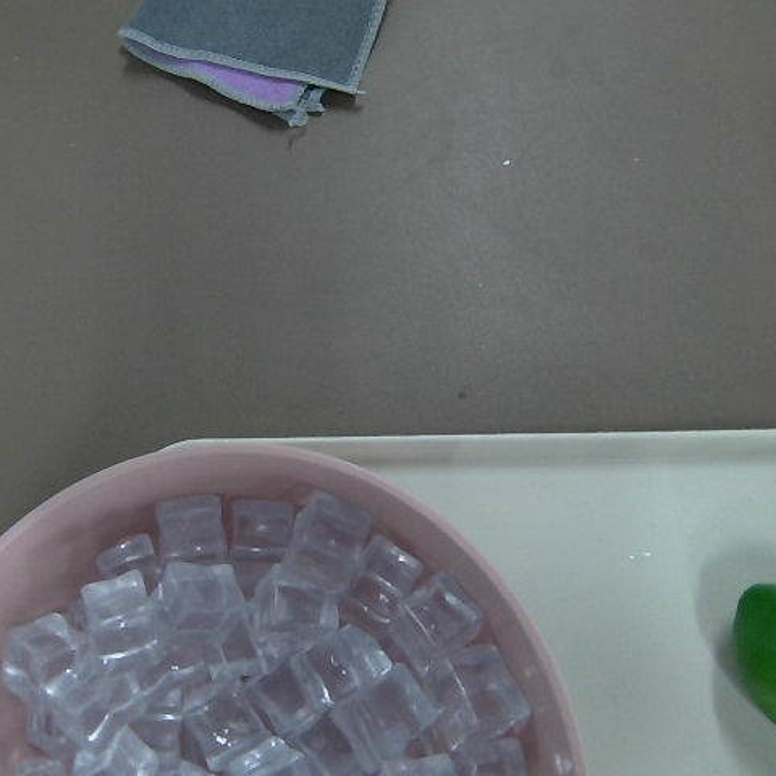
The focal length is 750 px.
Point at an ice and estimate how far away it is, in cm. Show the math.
Position in the image: (193, 534)
Opposite edges: (186, 496), (195, 560)
Span in pixels = √((195 - 186)² + (560 - 496)²) = 65 px
Physical span ≈ 2.2 cm
Depth = focal length · physical span / span in pixels = 750 · 2.2 / 65 = 25.4 cm
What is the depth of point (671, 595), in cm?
30.0
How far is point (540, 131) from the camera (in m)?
0.376
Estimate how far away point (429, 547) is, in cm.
24.3
